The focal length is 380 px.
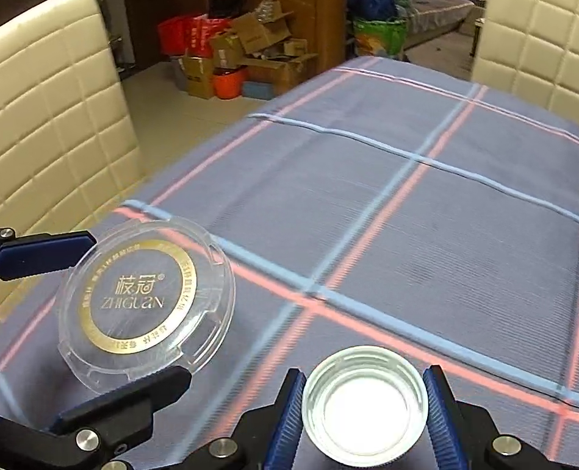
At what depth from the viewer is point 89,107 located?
51.7 cm

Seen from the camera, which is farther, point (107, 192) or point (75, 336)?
point (107, 192)

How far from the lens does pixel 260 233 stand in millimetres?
246

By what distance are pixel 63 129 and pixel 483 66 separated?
0.661 metres

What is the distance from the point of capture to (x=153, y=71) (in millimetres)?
3060

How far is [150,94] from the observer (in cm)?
260.2

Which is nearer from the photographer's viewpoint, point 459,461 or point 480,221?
point 459,461

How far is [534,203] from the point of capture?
0.248 meters

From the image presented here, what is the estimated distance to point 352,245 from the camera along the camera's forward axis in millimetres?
231

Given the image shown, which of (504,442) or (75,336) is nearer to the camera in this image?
(504,442)

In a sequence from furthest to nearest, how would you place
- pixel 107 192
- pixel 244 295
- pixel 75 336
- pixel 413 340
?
1. pixel 107 192
2. pixel 244 295
3. pixel 413 340
4. pixel 75 336

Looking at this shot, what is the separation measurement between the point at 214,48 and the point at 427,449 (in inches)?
95.17

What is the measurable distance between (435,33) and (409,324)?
3.778 meters

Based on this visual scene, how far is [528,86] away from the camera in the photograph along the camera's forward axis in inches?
18.39

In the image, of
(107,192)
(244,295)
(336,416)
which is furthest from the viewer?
(107,192)

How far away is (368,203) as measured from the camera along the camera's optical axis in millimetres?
258

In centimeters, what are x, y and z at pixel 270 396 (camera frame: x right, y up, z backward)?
(-1.1, -7.6, -16.7)

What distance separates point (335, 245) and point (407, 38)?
10.309ft

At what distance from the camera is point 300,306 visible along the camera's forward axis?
0.202 metres

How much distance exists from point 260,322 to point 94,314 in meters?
0.090

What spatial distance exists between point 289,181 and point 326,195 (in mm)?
32

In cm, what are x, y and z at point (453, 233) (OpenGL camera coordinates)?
(10.7, 0.2, -23.1)

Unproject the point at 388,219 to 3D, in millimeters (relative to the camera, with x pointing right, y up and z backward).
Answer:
(66, 11, -245)
